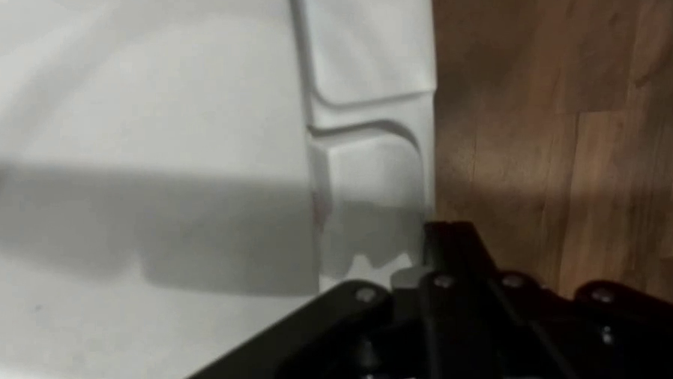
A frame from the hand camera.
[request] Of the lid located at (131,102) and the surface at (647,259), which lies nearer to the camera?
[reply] It's the lid located at (131,102).
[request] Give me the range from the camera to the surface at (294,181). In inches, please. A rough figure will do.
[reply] That's 5 inches.
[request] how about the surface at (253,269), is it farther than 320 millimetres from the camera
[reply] No.
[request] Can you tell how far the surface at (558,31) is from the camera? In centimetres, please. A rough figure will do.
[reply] Close to 87 centimetres.
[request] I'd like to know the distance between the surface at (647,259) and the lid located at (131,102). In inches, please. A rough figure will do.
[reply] I get 46 inches.
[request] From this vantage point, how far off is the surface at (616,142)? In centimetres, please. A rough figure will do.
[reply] The camera is 97 centimetres from the surface at (616,142).
